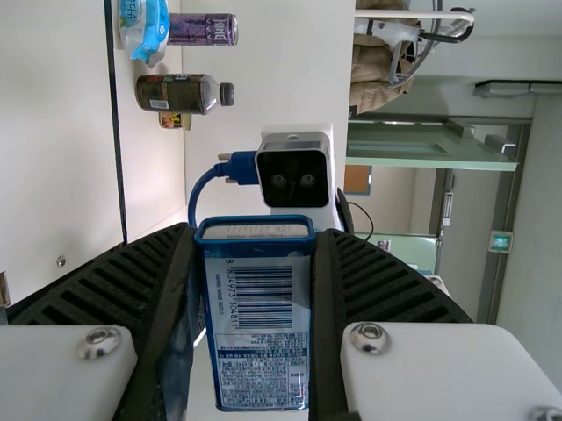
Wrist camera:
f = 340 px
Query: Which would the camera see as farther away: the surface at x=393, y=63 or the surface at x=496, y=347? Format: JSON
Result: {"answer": "surface at x=393, y=63"}
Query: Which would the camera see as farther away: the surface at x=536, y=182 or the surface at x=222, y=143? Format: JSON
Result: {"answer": "surface at x=536, y=182"}
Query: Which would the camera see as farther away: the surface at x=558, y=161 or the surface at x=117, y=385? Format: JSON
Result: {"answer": "surface at x=558, y=161"}
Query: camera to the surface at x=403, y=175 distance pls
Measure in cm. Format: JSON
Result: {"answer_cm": 299}
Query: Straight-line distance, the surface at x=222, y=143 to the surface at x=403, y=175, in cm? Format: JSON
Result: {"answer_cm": 248}
